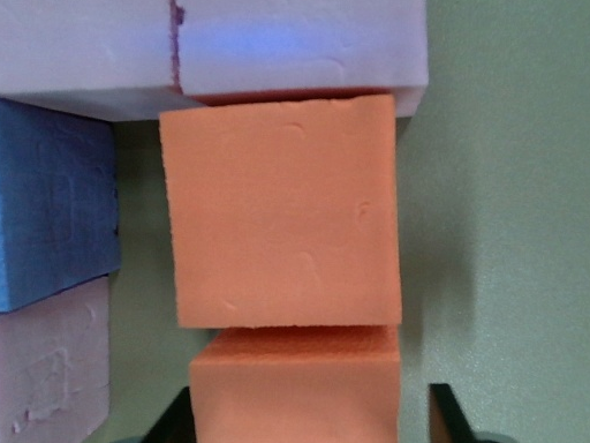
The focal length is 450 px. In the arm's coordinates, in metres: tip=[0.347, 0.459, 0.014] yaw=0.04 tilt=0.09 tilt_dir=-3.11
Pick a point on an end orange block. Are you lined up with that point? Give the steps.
End orange block: pixel (295, 417)
Spot straight below the gripper: (318, 396)
Error right in the picture ≈ 0.000 m
Error up in the picture ≈ 0.013 m (measured parallel to the ground, though from here the point appears below the landing spot)
Picture right, in the arm's axes = (cos(yaw), sin(yaw)) = (cos(0.04), sin(0.04)) = (0.999, 0.040)
Picture up, in the arm's axes = (-sin(yaw), cos(yaw)) = (-0.040, 0.999)
Move = error right × picture right + error up × picture up = 0.000 × (0.999, 0.040) + 0.013 × (-0.040, 0.999) = (-0.001, 0.013) m
Target = tip + move = (0.347, 0.459) + (-0.001, 0.013) = (0.346, 0.472) m
Distance to move = √((-0.001)² + 0.013²) = 0.013 m
Lined up (within 0.02 m)? 0.013 < 0.02, so yes
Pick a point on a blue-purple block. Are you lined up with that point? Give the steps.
Blue-purple block: pixel (40, 203)
Spot straight below the gripper: (318, 396)
Error right in the picture ≈ -0.080 m
Error up in the picture ≈ 0.073 m
Picture right, in the arm's axes = (cos(yaw), sin(yaw)) = (cos(0.04), sin(0.04)) = (0.999, 0.040)
Picture up, in the arm's axes = (-sin(yaw), cos(yaw)) = (-0.040, 0.999)
Move = error right × picture right + error up × picture up = -0.080 × (0.999, 0.040) + 0.073 × (-0.040, 0.999) = (-0.083, 0.070) m
Target = tip + move = (0.347, 0.459) + (-0.083, 0.070) = (0.264, 0.529) m
Distance to move = √((-0.083)² + 0.070²) = 0.109 m
Lined up (within 0.02 m)? 0.109 ≥ 0.02, so no
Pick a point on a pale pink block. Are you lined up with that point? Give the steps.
Pale pink block: pixel (297, 24)
Spot straight below the gripper: (318, 396)
Error right in the picture ≈ 0.004 m
Error up in the picture ≈ 0.117 m
Picture right, in the arm's axes = (cos(yaw), sin(yaw)) = (cos(0.04), sin(0.04)) = (0.999, 0.040)
Picture up, in the arm's axes = (-sin(yaw), cos(yaw)) = (-0.040, 0.999)
Move = error right × picture right + error up × picture up = 0.004 × (0.999, 0.040) + 0.117 × (-0.040, 0.999) = (-0.001, 0.117) m
Target = tip + move = (0.347, 0.459) + (-0.001, 0.117) = (0.346, 0.576) m
Distance to move = √((-0.001)² + 0.117²) = 0.117 m
Lined up (within 0.02 m)? 0.117 ≥ 0.02, so no
